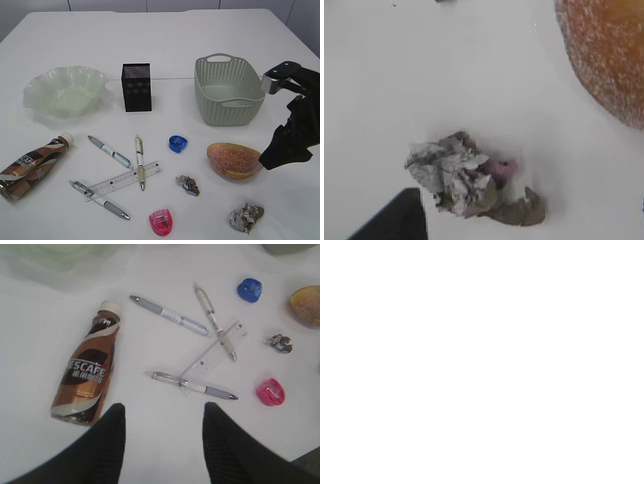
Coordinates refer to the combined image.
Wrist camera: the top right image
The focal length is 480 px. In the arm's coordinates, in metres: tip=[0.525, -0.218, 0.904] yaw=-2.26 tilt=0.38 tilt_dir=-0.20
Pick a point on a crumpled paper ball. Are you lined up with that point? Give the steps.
Crumpled paper ball: pixel (459, 173)
Where the gripper would land: (574, 128)
Gap right in the image ≈ -0.054 m
Gap up in the image ≈ -0.020 m
Image right, in the arm's axes = (cos(yaw), sin(yaw)) = (cos(-2.26), sin(-2.26)) = (-0.636, -0.772)
Image up, in the arm's axes = (-sin(yaw), cos(yaw)) = (0.772, -0.636)
Move = gap right × image right + gap up × image up = -0.054 × (-0.636, -0.772) + (-0.020) × (0.772, -0.636) = (0.019, 0.054) m
Target = tip + move = (0.525, -0.218) + (0.019, 0.054) = (0.544, -0.164) m
Distance to move = √(0.019² + 0.054²) = 0.057 m
Lined up (within 0.02 m)? 0.057 ≥ 0.02, so no
